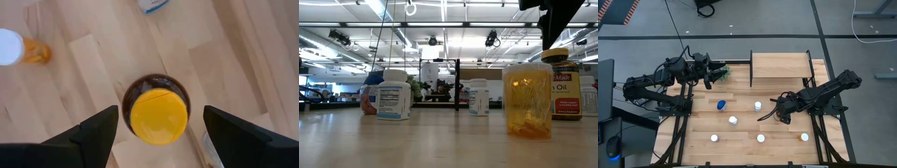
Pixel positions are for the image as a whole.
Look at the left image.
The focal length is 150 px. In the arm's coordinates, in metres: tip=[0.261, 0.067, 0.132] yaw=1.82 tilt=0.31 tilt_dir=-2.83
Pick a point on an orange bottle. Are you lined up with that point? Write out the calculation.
Orange bottle: at (21, 49)
Going straight down, the gripper lands at: (162, 110)
Gap right in the image ≈ -0.170 m
Gap up in the image ≈ 0.058 m
Image right, in the arm's axes = (cos(yaw), sin(yaw)) = (cos(1.82), sin(1.82)) = (-0.247, 0.969)
Image up, in the arm's axes = (-sin(yaw), cos(yaw)) = (-0.969, -0.247)
Move = gap right · image right + gap up · image up = -0.170 · (-0.247, 0.969) + 0.058 · (-0.969, -0.247) = (-0.014, -0.179) m
Goal = tip + move = (0.261, 0.067) + (-0.014, -0.179) = (0.247, -0.112) m
Length of the move = √((-0.014)² + (-0.179)²) = 0.180 m
Lined up (within 0.02 m)? 0.180 ≥ 0.02, so no
